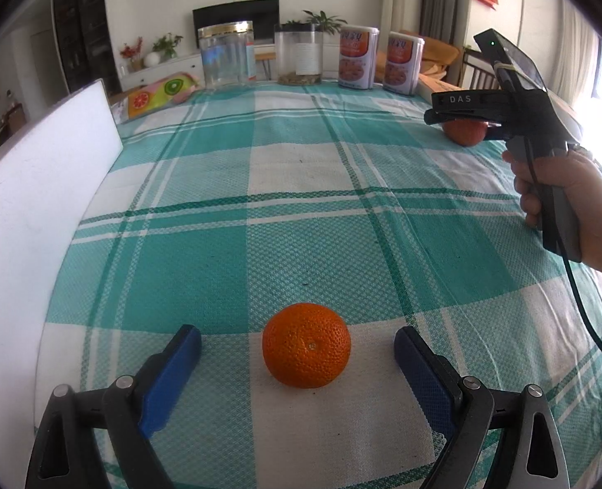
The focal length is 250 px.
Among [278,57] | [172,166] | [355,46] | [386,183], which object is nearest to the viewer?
[386,183]

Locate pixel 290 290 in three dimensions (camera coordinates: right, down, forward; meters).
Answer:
(-0.005, 0.023, 0.128)

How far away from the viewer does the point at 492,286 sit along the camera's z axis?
0.129 m

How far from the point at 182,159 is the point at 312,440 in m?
0.242

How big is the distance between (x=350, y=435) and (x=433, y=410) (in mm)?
37

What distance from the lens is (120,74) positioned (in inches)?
70.98

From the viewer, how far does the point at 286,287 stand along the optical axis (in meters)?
0.129

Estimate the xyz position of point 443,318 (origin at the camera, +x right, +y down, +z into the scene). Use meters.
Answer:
(0.076, 0.038, 0.116)

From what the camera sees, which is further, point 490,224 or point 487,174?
point 487,174

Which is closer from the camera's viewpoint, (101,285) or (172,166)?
(101,285)

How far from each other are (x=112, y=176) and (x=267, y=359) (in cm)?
25.0

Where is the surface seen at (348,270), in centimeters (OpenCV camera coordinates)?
(2.6, 1.4, 13.7)

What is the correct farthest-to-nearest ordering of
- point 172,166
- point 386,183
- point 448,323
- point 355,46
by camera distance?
point 355,46 > point 172,166 > point 386,183 > point 448,323

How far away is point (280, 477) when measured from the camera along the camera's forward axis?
0.228 ft

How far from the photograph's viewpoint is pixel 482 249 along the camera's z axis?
14.9 centimetres

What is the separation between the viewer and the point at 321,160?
208 millimetres

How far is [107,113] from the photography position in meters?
0.201

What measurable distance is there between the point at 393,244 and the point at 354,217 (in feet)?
0.102

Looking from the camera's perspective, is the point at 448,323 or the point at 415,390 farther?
the point at 448,323

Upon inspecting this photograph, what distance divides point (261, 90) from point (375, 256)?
1.137 feet

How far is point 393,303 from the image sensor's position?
12.3cm

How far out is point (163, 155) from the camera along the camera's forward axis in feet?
0.737

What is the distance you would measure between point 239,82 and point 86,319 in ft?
1.327
